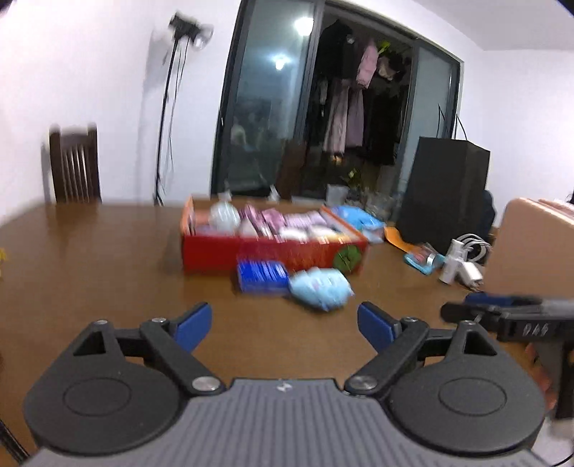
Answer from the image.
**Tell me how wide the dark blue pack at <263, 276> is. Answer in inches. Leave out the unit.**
3.0

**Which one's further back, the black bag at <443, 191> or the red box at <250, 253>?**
black bag

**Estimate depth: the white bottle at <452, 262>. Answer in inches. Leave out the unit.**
19.3

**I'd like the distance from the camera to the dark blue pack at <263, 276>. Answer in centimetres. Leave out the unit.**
38.4

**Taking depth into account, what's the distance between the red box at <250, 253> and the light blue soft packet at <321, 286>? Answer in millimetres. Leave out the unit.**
121

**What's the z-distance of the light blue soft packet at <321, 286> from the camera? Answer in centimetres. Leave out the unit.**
36.1

